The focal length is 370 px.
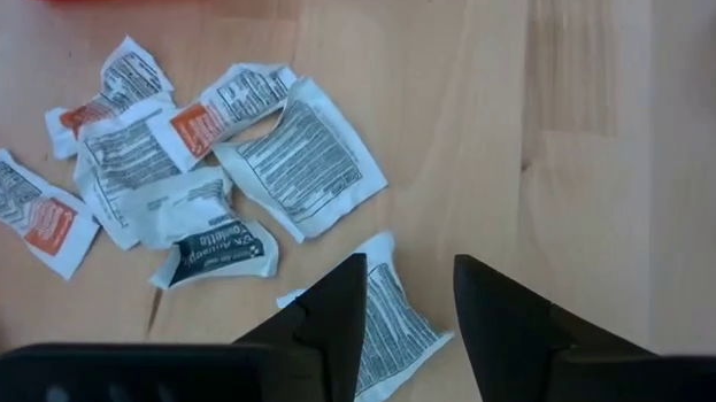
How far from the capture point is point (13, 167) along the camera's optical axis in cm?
16.2

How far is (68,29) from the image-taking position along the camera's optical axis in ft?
0.565

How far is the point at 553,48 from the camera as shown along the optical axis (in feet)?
0.490

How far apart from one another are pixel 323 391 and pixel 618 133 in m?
0.146

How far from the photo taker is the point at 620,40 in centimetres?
14.8

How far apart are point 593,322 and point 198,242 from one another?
0.149 m

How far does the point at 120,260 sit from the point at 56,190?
4.1 centimetres

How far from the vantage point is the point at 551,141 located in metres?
0.143

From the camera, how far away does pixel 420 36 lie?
0.508 feet

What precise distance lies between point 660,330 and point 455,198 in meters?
0.085

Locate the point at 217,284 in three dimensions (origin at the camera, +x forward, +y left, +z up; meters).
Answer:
(0.143, 0.054, -0.032)

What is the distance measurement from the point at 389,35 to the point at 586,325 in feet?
0.436

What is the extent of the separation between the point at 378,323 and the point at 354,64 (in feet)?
0.338

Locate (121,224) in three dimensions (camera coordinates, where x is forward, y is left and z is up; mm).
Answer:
(149, 94, -9)

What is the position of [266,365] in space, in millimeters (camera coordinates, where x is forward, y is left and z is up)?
(37, 9, -17)

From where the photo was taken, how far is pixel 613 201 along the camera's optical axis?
0.450ft

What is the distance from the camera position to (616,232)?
0.135 metres

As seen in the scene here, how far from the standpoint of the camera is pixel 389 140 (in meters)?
0.148
